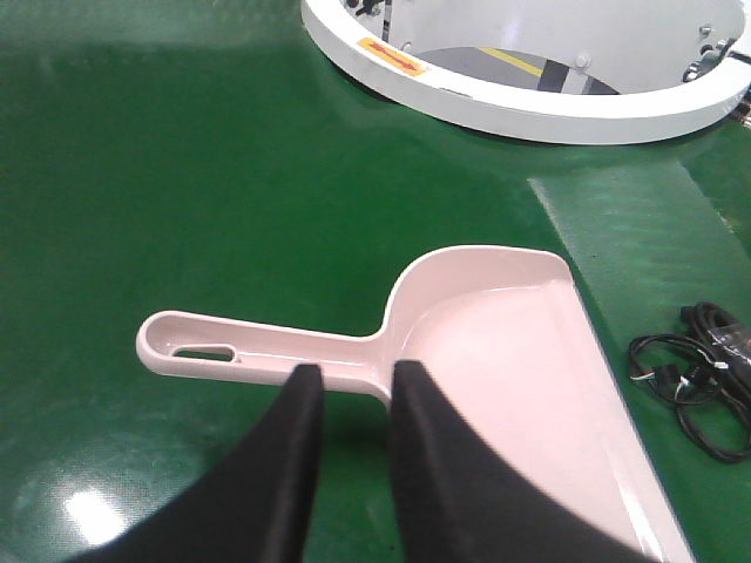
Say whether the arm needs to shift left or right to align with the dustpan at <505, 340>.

right

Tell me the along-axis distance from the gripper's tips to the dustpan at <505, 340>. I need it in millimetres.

roughly 244 mm

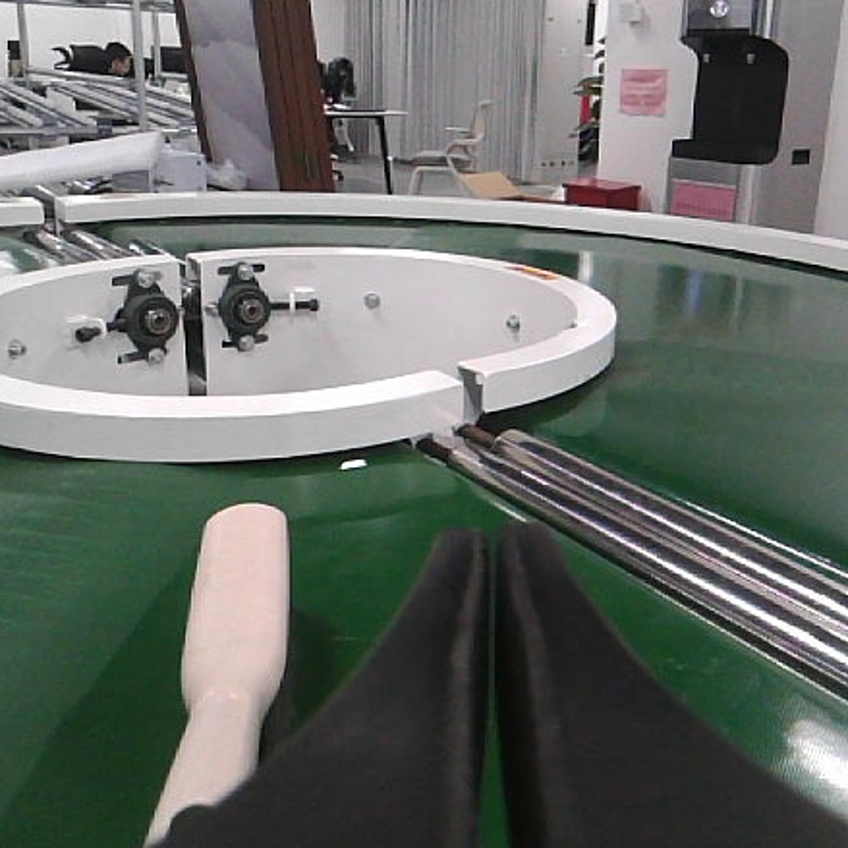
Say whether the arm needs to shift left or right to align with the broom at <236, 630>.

left

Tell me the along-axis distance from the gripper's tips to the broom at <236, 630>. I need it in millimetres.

roughly 195 mm

